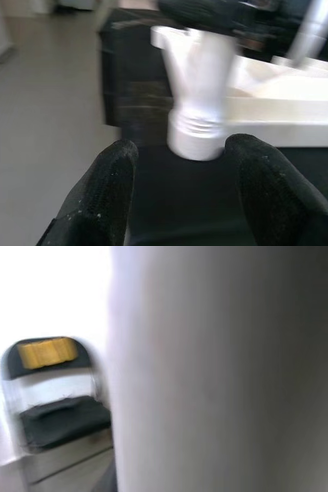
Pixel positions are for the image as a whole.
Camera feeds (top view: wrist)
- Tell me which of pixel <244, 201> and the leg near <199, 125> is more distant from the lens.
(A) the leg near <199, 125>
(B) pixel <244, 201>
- A
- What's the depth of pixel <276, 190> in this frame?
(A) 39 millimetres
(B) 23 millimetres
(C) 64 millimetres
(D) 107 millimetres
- C
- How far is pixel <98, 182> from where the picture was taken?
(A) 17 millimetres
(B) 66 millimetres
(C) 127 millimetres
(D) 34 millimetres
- B
